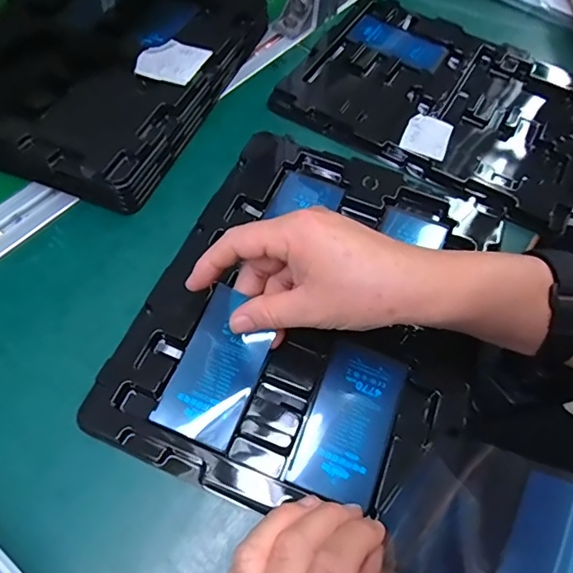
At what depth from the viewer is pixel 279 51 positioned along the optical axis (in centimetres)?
48.4

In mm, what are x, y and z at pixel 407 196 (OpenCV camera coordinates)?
(99, -74, 396)

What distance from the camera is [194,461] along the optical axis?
0.28 meters

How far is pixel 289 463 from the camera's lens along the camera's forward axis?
28.3 centimetres

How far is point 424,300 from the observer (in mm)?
257

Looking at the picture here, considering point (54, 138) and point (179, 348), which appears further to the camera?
point (54, 138)

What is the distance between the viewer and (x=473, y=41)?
50.9 centimetres

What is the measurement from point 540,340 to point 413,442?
0.09 meters

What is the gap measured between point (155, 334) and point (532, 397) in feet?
0.77

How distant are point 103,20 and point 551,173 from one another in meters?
0.43

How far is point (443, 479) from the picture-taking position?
0.912 feet

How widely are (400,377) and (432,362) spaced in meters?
0.03

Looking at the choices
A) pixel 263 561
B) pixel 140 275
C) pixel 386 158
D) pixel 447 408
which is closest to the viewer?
pixel 263 561

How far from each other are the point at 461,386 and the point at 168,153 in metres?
0.28

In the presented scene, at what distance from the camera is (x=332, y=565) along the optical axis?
0.21 meters

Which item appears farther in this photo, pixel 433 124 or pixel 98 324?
pixel 433 124

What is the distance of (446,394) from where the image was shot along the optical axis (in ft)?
1.01

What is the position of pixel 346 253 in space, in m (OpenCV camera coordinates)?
(0.032, -0.018, 0.260)

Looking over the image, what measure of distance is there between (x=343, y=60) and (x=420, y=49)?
0.303ft

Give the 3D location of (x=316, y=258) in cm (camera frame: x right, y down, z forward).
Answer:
(1.6, -1.5, 26.2)

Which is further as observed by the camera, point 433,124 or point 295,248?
point 433,124

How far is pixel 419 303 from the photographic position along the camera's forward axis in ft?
0.84

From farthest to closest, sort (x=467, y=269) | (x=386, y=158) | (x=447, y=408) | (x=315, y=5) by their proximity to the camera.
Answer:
(x=315, y=5), (x=386, y=158), (x=447, y=408), (x=467, y=269)
